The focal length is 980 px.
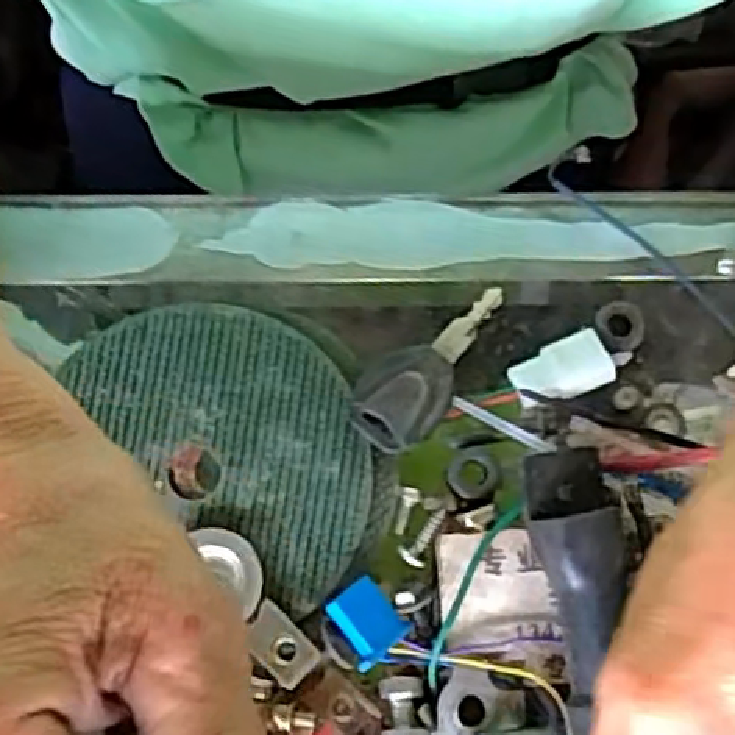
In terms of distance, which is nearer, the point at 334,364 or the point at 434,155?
the point at 334,364

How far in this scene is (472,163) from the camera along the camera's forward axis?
17.79 inches

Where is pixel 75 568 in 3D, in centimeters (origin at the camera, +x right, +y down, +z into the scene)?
(-5.4, 3.7, 18.3)

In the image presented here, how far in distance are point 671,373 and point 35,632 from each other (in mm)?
212

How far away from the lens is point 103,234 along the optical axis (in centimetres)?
32.2

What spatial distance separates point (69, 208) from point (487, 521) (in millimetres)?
170

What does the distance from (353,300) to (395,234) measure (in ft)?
0.090

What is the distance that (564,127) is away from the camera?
1.518ft

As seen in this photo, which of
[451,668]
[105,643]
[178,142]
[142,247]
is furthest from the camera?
[178,142]

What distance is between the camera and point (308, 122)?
0.431m

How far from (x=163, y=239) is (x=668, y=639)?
20.1 cm

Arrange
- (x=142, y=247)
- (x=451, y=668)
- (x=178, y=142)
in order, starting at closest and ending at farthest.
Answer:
(x=451, y=668), (x=142, y=247), (x=178, y=142)

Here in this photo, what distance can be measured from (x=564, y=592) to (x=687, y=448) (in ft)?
0.202

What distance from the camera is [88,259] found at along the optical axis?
320mm

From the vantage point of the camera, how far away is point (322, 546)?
0.291 m

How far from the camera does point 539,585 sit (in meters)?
0.288

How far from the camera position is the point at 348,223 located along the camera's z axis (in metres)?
0.323

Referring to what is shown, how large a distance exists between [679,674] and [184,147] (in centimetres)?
32.8

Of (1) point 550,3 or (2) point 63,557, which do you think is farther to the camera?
(1) point 550,3

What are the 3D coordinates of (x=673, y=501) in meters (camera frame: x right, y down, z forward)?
(0.092, 0.040, 0.293)

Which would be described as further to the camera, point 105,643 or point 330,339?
point 330,339

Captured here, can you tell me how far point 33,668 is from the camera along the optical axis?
0.167m

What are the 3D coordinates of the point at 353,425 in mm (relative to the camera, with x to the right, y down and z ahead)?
(-4, 18, 298)
